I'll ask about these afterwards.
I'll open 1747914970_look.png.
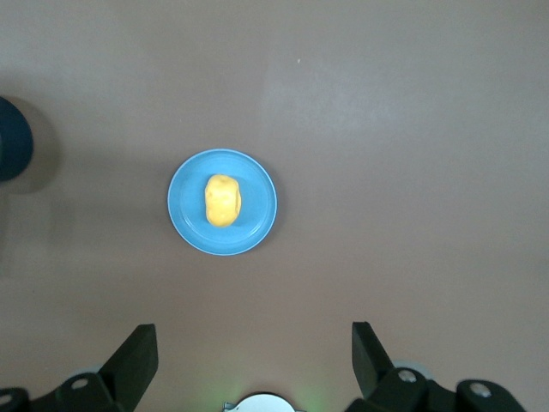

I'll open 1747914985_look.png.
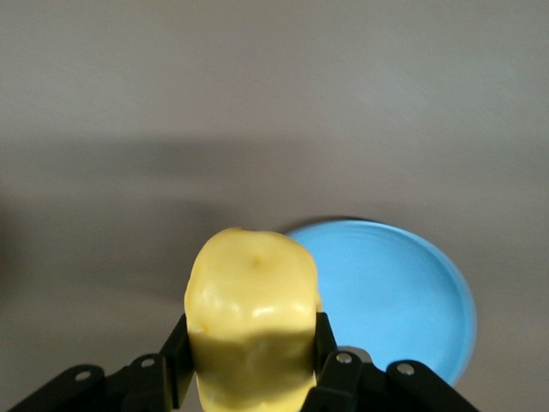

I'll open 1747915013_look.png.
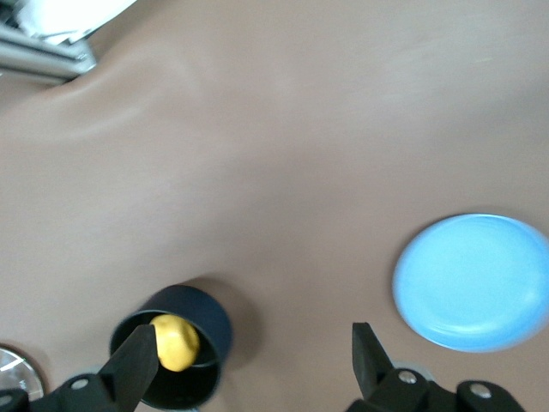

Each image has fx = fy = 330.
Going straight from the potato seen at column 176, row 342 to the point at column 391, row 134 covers 42.5cm.
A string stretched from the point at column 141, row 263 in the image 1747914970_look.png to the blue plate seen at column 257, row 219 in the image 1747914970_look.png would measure 25.2cm.
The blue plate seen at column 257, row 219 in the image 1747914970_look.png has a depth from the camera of 62.8cm.
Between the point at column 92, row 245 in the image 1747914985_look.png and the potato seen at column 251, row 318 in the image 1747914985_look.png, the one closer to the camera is the potato seen at column 251, row 318 in the image 1747914985_look.png.
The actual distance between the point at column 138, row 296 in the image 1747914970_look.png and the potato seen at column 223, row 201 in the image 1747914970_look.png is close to 29.0cm.
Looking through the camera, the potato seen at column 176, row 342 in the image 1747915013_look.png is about 48.8cm away.
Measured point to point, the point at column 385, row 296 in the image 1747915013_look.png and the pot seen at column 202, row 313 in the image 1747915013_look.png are 27.5cm apart.
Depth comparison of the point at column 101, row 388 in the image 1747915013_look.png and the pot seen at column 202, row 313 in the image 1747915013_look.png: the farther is the pot seen at column 202, row 313 in the image 1747915013_look.png.
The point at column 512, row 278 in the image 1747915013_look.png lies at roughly 44.6cm from the camera.
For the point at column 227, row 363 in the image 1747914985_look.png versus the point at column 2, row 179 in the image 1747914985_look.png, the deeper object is the point at column 2, row 179 in the image 1747914985_look.png.
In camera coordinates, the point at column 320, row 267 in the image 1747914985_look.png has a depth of 28.6cm.
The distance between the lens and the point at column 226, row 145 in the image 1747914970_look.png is 60.6cm.
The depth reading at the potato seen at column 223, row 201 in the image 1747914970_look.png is 57.2cm.
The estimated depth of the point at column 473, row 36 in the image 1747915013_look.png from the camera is 39.5cm.
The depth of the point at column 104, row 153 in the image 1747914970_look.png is 61.1cm.
